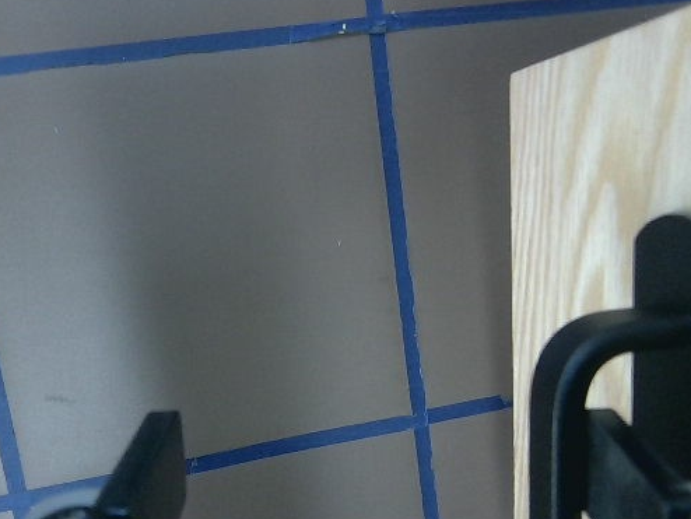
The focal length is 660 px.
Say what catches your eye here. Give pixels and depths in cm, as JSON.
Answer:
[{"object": "handle", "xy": [565, 466], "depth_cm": 14.0}]

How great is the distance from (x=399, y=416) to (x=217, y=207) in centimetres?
16.9

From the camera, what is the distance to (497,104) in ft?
1.287

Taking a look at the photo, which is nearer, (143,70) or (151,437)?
(151,437)

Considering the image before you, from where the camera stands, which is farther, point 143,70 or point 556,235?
point 143,70

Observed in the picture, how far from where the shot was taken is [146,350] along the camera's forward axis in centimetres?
37.3

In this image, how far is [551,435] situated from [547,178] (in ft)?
0.401

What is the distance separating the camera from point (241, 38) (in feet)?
1.186

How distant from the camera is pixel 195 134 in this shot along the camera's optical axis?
363 mm

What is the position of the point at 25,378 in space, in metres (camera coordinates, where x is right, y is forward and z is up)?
(-0.179, 0.363, -0.067)

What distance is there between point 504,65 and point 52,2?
253 millimetres

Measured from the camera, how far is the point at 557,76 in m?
0.231

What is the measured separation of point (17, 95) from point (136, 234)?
3.73 inches

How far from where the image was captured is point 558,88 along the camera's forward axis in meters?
0.230

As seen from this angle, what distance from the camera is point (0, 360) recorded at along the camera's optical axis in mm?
359

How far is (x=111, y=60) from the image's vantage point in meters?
0.351

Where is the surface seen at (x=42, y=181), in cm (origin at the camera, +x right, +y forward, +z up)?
(-16.4, 35.2, 4.2)

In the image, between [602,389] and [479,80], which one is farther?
[479,80]
